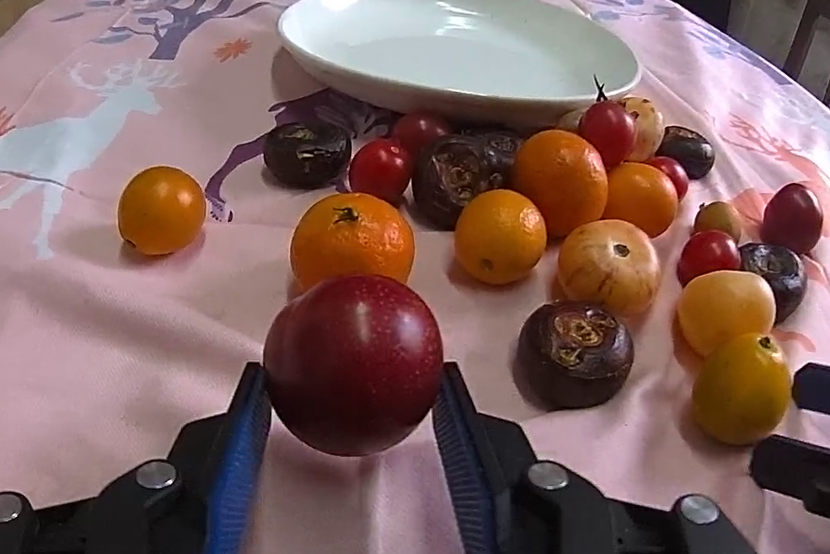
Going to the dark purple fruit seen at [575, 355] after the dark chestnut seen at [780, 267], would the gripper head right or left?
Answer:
Left
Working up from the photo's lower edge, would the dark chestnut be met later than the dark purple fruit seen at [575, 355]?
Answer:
Yes
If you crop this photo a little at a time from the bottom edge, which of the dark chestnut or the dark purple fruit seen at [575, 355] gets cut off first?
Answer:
The dark purple fruit
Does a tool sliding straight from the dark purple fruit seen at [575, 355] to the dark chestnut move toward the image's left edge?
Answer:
No
